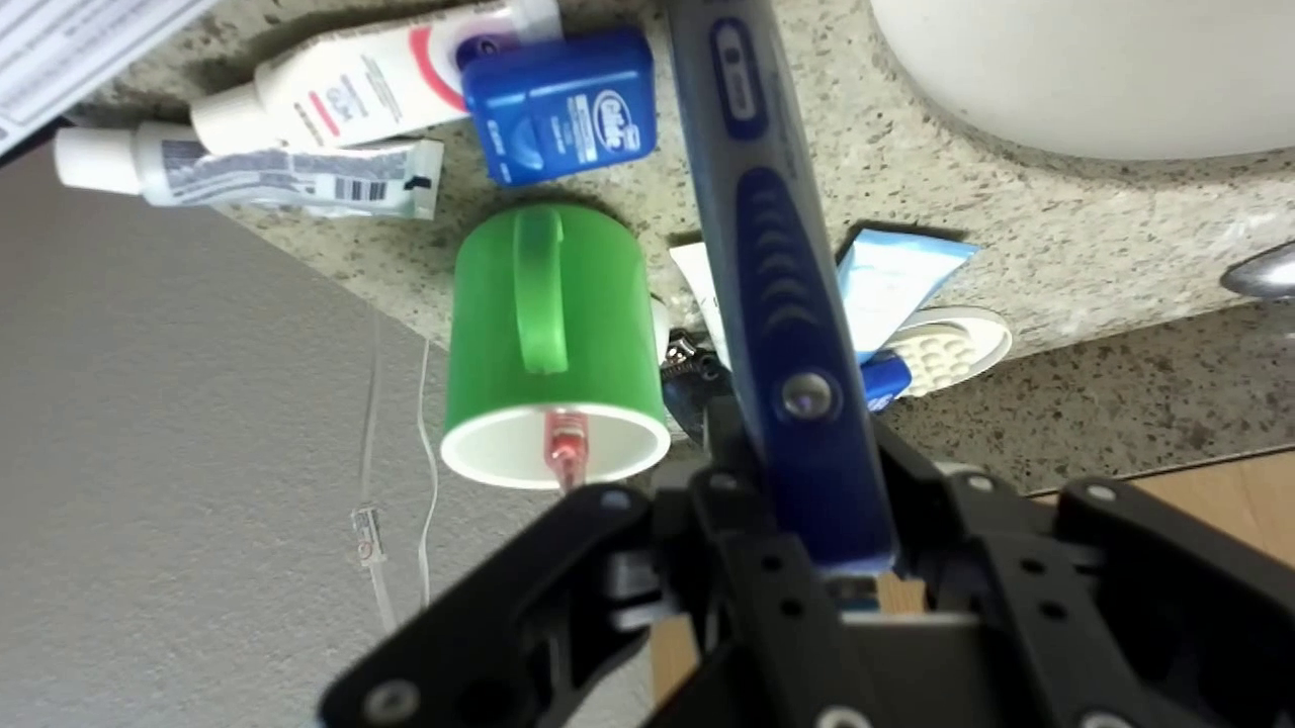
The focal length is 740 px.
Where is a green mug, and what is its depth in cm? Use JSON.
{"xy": [550, 335], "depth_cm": 21.0}
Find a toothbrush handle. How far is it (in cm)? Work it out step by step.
Location: (797, 385)
Opposite edges: (719, 298), (833, 272)
Size in pixels = √((833 − 719)² + (298 − 272)²) = 117 px
Real size ≈ 2.3 cm
Distance from the camera = focal length × real size / size in pixels = 740 × 2.3 / 117 = 14.5 cm
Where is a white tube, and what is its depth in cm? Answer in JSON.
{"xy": [375, 180], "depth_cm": 22.9}
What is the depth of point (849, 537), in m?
0.127
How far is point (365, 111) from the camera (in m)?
0.200
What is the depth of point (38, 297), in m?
1.067
